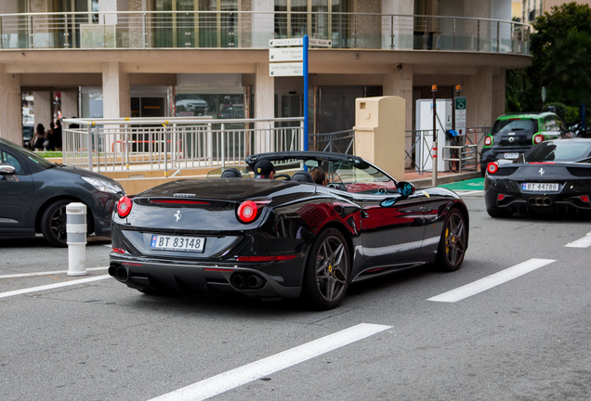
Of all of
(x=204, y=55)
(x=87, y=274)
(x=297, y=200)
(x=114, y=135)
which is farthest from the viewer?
(x=204, y=55)

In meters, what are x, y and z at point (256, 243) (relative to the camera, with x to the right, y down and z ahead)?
(-0.30, 0.33, 6.41)

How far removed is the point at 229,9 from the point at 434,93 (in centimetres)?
1353

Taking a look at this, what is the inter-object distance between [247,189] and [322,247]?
783 millimetres

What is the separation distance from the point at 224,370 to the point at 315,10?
1164 inches

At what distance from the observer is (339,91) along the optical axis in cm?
3681

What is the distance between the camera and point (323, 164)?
797 centimetres

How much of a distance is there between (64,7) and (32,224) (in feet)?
87.3

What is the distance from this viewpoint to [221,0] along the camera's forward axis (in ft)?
110

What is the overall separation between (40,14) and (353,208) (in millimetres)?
27273

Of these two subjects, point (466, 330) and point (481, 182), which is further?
point (481, 182)

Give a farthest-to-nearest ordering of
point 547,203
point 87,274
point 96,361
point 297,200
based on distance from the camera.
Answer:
point 547,203 > point 87,274 > point 297,200 > point 96,361

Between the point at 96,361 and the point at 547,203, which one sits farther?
the point at 547,203

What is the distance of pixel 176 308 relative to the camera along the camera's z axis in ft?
23.4

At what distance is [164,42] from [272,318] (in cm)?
2552

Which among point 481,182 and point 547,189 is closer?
point 547,189

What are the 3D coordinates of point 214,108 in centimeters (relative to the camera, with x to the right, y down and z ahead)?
(-331, -376, 3384)

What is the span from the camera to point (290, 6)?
32.8 m

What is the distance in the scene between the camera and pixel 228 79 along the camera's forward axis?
3344 centimetres

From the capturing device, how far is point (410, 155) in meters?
26.5

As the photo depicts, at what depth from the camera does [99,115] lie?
3684 centimetres

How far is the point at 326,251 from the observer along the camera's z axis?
693 cm

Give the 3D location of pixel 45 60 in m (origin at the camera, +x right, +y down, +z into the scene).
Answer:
(-9.45, -5.28, 31.38)
